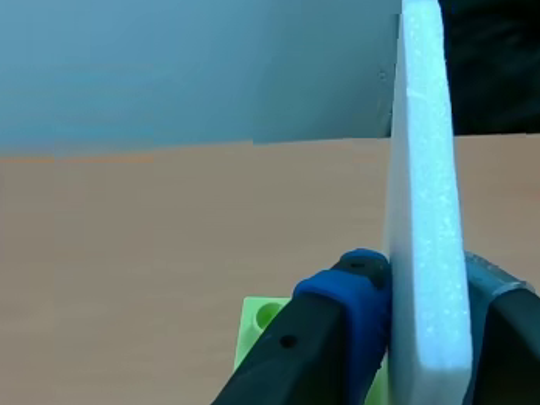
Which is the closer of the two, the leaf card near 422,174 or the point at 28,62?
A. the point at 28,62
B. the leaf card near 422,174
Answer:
B. the leaf card near 422,174
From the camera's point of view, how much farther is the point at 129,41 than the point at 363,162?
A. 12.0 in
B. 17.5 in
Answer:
B. 17.5 in
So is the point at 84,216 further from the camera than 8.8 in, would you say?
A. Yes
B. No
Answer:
A. Yes
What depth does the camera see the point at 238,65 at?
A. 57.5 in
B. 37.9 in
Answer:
B. 37.9 in
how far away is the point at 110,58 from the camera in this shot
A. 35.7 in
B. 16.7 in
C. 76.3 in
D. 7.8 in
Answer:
A. 35.7 in
